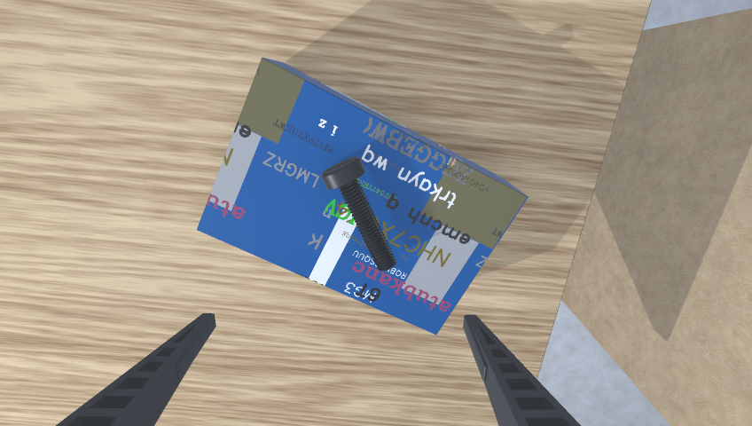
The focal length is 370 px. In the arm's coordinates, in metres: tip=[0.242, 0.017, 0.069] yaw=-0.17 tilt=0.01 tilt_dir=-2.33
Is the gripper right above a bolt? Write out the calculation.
Bolt: at (360, 209)
Going straight down, the gripper lands at: (357, 205)
Error right in the image ≈ 0.002 m
Error up in the image ≈ -0.002 m
Image right, in the arm's axes = (cos(yaw), sin(yaw)) = (cos(-0.17), sin(-0.17)) = (0.986, -0.169)
Image up, in the arm's axes = (-sin(yaw), cos(yaw)) = (0.169, 0.986)
Move = error right × image right + error up × image up = 0.002 × (0.986, -0.169) + (-0.002) × (0.169, 0.986) = (0.002, -0.002) m
Target = tip + move = (0.242, 0.017) + (0.002, -0.002) = (0.244, 0.015) m
Length of the move = √(0.002² + (-0.002)²) = 0.003 m
Lined up (within 0.02 m)? 0.003 < 0.02, so yes
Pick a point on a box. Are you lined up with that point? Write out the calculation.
Box: at (316, 224)
Going straight down, the gripper lands at: (357, 205)
Error right in the image ≈ -0.034 m
Error up in the image ≈ -0.022 m
Image right, in the arm's axes = (cos(yaw), sin(yaw)) = (cos(-0.17), sin(-0.17)) = (0.986, -0.169)
Image up, in the arm's axes = (-sin(yaw), cos(yaw)) = (0.169, 0.986)
Move = error right × image right + error up × image up = -0.034 × (0.986, -0.169) + (-0.022) × (0.169, 0.986) = (-0.037, -0.016) m
Target = tip + move = (0.242, 0.017) + (-0.037, -0.016) = (0.205, 0.001) m
Length of the move = √((-0.037)² + (-0.016)²) = 0.040 m
Lined up (within 0.02 m)? 0.040 ≥ 0.02, so no
